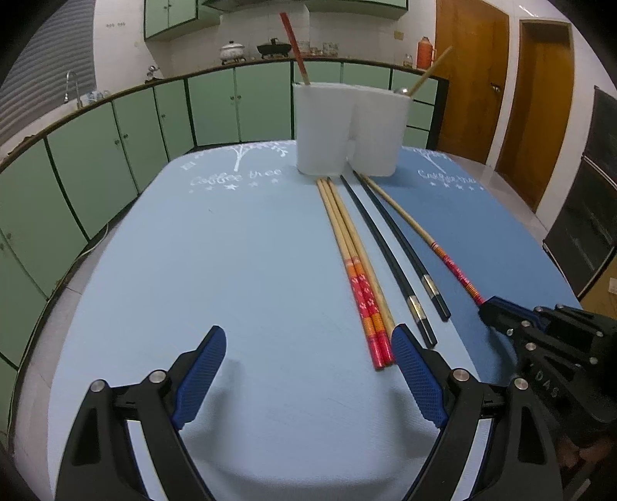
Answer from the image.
(1) between the surface at (x=242, y=179) and the surface at (x=153, y=120) which is further from camera
Solution: The surface at (x=153, y=120).
(2) Can you measure the surface at (x=328, y=397) to the surface at (x=242, y=179)?
Solution: Approx. 27.4 cm.
(3) The surface at (x=156, y=434) or the surface at (x=328, y=397): which one is nearer the camera?
Solution: The surface at (x=156, y=434).
(4) depth of the surface at (x=222, y=156)
Solution: Approx. 35.5 cm.
(5) Find the distance between the surface at (x=255, y=100) and the camera.
Solution: Approx. 152.7 cm.
